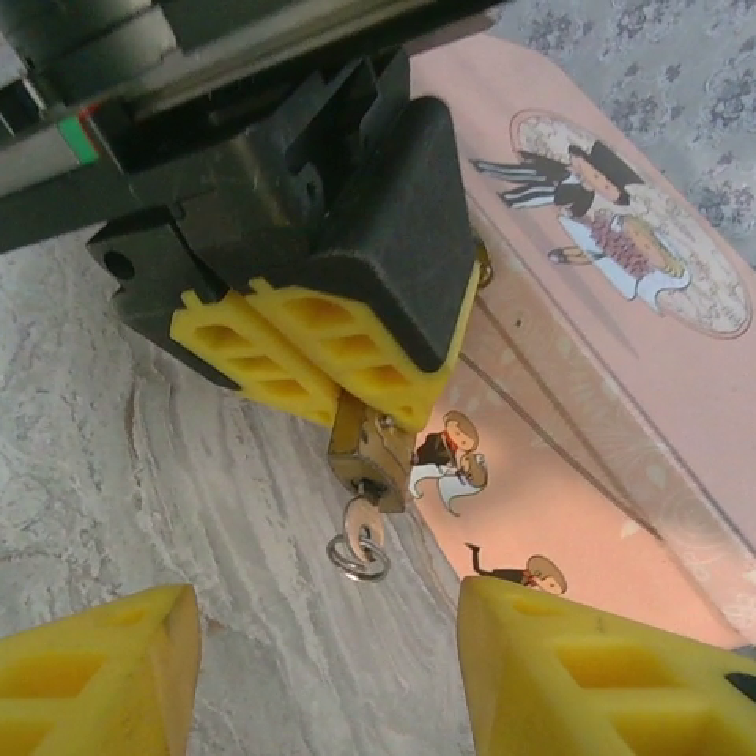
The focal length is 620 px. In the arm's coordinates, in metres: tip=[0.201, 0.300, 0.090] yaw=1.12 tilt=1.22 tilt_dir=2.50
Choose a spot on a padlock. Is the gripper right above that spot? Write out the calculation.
Padlock: at (372, 449)
Going straight down, the gripper lands at: (188, 720)
Offset right in the picture ~ 0.017 m
Offset up in the picture ~ 0.041 m
Picture right, in the arm's axes = (cos(yaw), sin(yaw)) = (cos(1.12), sin(1.12)) = (0.436, 0.900)
Picture up, in the arm's axes = (-sin(yaw), cos(yaw)) = (-0.900, 0.436)
Move = offset right * picture right + offset up * picture up = 0.017 * (0.436, 0.900) + 0.041 * (-0.900, 0.436) = (-0.029, 0.033) m
Goal = tip + move = (0.201, 0.300) + (-0.029, 0.033) = (0.172, 0.333) m
Distance to move = sqrt((-0.029)**2 + 0.033**2) = 0.044 m
Lined up (within 0.02 m)? 0.044 >= 0.02, so no
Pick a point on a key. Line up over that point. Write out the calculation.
Key: at (361, 528)
Going straight down, the gripper lands at: (188, 720)
Offset right in the picture ~ 0.021 m
Offset up in the picture ~ 0.031 m
Picture right, in the arm's axes = (cos(yaw), sin(yaw)) = (cos(1.12), sin(1.12)) = (0.436, 0.900)
Picture up, in the arm's axes = (-sin(yaw), cos(yaw)) = (-0.900, 0.436)
Move = offset right * picture right + offset up * picture up = 0.021 * (0.436, 0.900) + 0.031 * (-0.900, 0.436) = (-0.019, 0.032) m
Goal = tip + move = (0.201, 0.300) + (-0.019, 0.032) = (0.182, 0.332) m
Distance to move = sqrt((-0.019)**2 + 0.032**2) = 0.037 m
Lined up to begin with (within 0.02 m)? 0.037 >= 0.02, so no
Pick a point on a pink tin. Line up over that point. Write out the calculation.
Pink tin: at (637, 396)
Going straight down, the gripper lands at: (188, 720)
Offset right in the picture ~ 0.081 m
Offset up in the picture ~ 0.062 m
Picture right, in the arm's axes = (cos(yaw), sin(yaw)) = (cos(1.12), sin(1.12)) = (0.436, 0.900)
Picture up, in the arm's axes = (-sin(yaw), cos(yaw)) = (-0.900, 0.436)
Move = offset right * picture right + offset up * picture up = 0.081 * (0.436, 0.900) + 0.062 * (-0.900, 0.436) = (-0.020, 0.100) m
Goal = tip + move = (0.201, 0.300) + (-0.020, 0.100) = (0.181, 0.400) m
Distance to move = sqrt((-0.020)**2 + 0.100**2) = 0.102 m
Lined up to begin with (within 0.02 m)? 0.102 >= 0.02, so no
